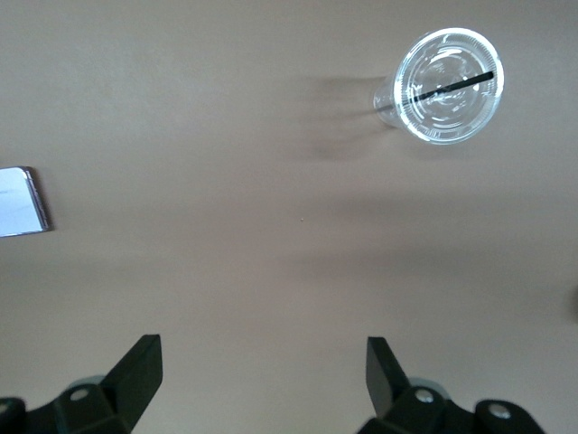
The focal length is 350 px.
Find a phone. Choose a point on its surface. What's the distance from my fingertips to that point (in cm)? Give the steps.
Where the fingertips would meet: at (268, 345), depth ~ 16.4 cm
Phone: at (23, 212), depth ~ 44.6 cm
Ahead = object depth - fingertip depth = 44.6 - 16.4 = 28.2 cm
Right of the fingertips ~ -33.5 cm
Down from the fingertips ~ -6.7 cm
Distance = sqrt(ahead**2 + right**2 + down**2) = sqrt(28.2**2 + (-33.5)**2 + (-6.7)**2) = 44.3 cm
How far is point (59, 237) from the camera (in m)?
0.47
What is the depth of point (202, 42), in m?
0.42
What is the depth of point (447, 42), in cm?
29.4
